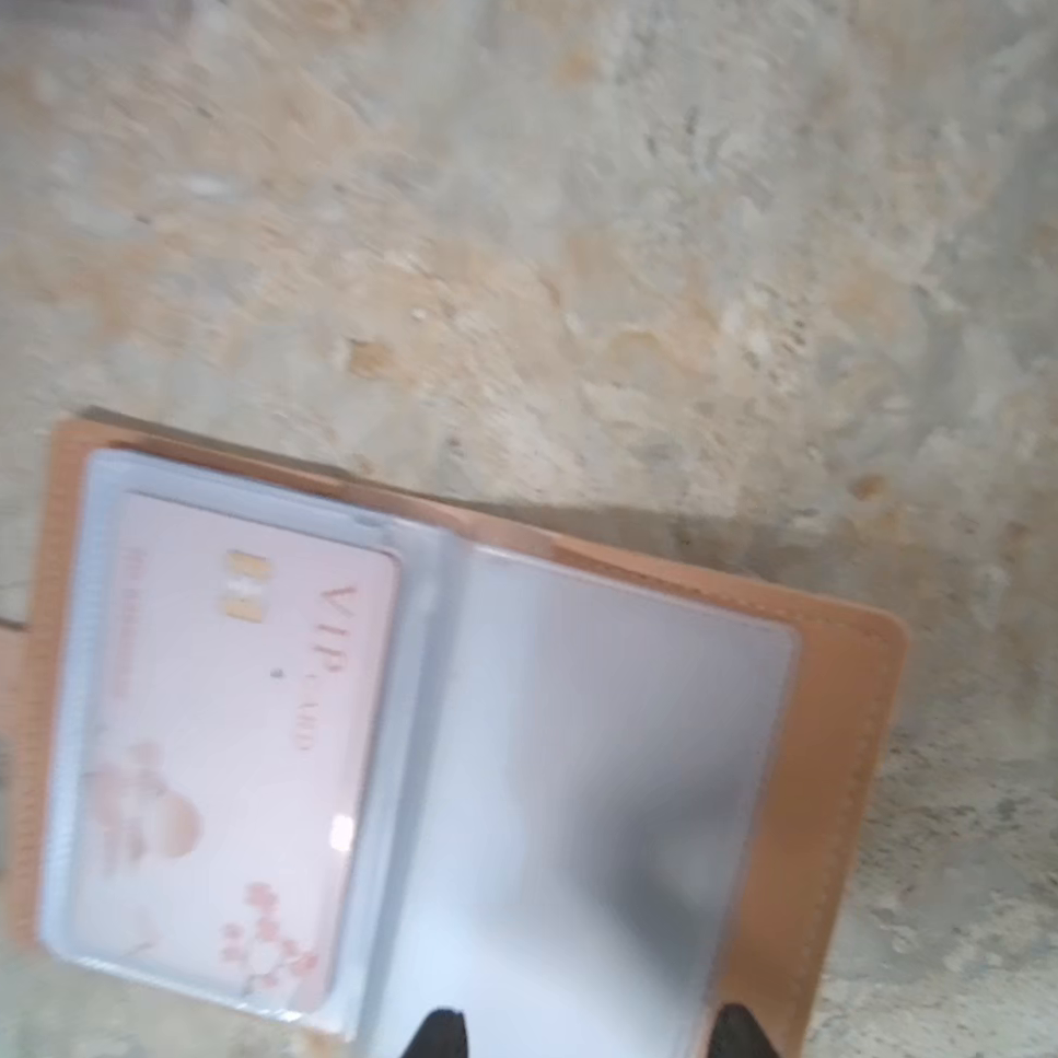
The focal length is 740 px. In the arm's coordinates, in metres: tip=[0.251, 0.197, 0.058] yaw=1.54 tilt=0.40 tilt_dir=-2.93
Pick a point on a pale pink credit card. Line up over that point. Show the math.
Pale pink credit card: at (251, 614)
Spot straight below the gripper: (609, 879)
Offset right in the image ≈ -0.071 m
Offset up in the image ≈ 0.048 m
Image right, in the arm's axes = (cos(yaw), sin(yaw)) = (cos(1.54), sin(1.54)) = (0.031, 1.000)
Image up, in the arm's axes = (-sin(yaw), cos(yaw)) = (-1.000, 0.031)
Move = offset right × image right + offset up × image up = -0.071 × (0.031, 1.000) + 0.048 × (-1.000, 0.031) = (-0.050, -0.070) m
Goal = tip + move = (0.251, 0.197) + (-0.050, -0.070) = (0.201, 0.127) m
Distance to move = √((-0.050)² + (-0.070)²) = 0.086 m
Lined up before the move (within 0.02 m)? 0.086 ≥ 0.02, so no
